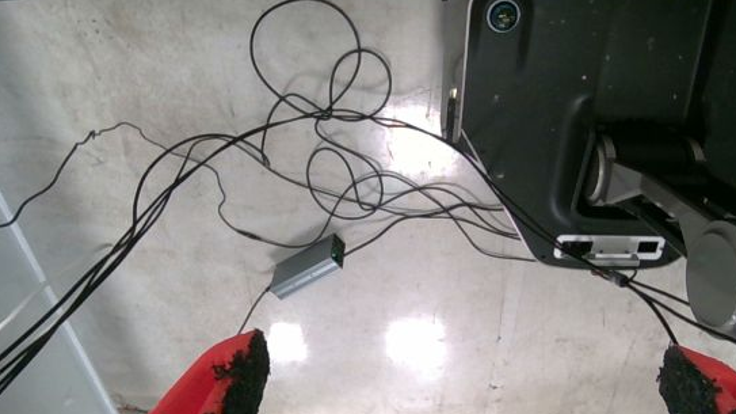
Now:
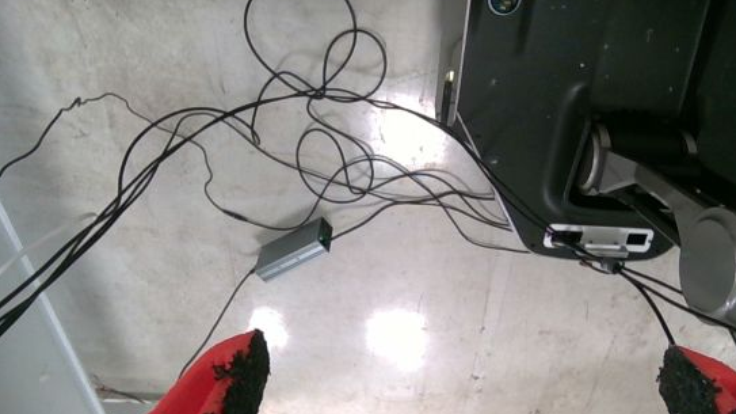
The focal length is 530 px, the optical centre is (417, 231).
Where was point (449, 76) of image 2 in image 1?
[452, 93]
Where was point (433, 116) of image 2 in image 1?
[438, 131]
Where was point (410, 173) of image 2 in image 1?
[419, 187]
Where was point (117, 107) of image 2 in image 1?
[131, 135]
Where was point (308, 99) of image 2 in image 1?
[315, 120]
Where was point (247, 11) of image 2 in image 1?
[253, 37]
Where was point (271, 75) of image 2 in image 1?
[278, 98]
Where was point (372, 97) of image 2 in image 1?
[378, 114]
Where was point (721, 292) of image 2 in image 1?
[728, 306]
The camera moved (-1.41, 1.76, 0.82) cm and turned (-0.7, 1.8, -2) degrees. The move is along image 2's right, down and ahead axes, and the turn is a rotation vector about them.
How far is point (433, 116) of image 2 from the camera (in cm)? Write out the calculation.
In image 1: (438, 131)
Lens distortion: small
With the camera's turn undone = (438, 131) rotated by (0.7, -1.8, 2) degrees = (425, 125)
Disparity in y = 125 - 116 = 9 px, too small to triangulate
Depth: about 118.9 cm
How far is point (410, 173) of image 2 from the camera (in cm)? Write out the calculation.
In image 1: (419, 187)
Lens distortion: small
With the camera's turn undone = (419, 187) rotated by (0.7, -1.8, 2) degrees = (404, 180)
Disparity in y = 180 - 173 = 7 px, too small to triangulate
Depth: about 129.4 cm
